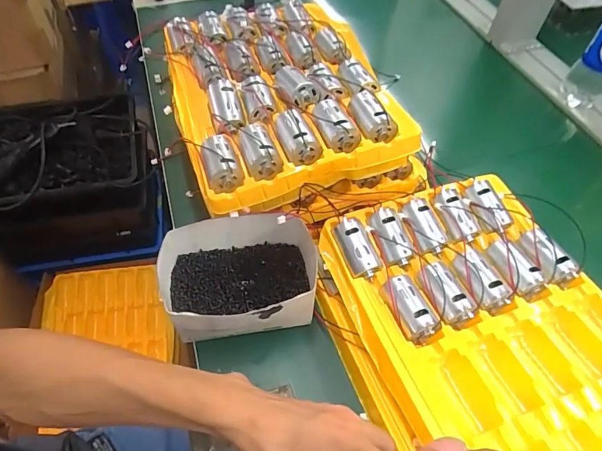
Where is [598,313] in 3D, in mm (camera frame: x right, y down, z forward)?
(297, 88, 416)

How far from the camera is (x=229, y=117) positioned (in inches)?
17.60

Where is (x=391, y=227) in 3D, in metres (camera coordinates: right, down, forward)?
(0.095, 0.002, 0.429)

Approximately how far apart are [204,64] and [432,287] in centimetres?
37.3

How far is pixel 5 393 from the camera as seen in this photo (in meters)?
0.312

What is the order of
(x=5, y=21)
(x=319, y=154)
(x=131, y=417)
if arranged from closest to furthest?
1. (x=131, y=417)
2. (x=319, y=154)
3. (x=5, y=21)

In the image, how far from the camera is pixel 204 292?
43.1 centimetres

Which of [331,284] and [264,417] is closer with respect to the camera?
[264,417]

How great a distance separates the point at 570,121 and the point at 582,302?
40.5 centimetres

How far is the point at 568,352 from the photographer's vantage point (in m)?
0.402

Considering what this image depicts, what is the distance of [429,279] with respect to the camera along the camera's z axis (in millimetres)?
410

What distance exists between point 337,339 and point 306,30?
423mm

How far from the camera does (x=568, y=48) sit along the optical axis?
818 millimetres

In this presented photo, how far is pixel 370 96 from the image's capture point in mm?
442

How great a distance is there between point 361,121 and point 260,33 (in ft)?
0.742

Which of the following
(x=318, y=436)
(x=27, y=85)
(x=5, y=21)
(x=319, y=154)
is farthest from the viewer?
(x=27, y=85)

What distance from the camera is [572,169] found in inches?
28.51

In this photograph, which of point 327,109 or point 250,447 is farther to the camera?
point 327,109

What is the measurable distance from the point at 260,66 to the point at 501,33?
1.718 feet

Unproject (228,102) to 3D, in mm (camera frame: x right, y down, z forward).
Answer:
(-81, -138, 445)

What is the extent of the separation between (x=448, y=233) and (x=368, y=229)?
0.092 m

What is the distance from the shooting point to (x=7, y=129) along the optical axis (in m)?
0.858
